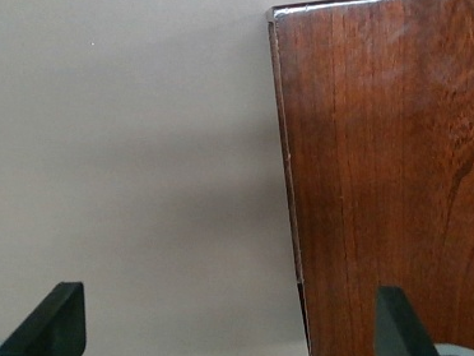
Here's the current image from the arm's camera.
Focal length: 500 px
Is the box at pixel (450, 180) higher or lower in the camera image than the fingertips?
higher
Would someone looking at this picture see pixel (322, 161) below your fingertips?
no
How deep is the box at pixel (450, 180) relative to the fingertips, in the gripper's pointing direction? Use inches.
8.7
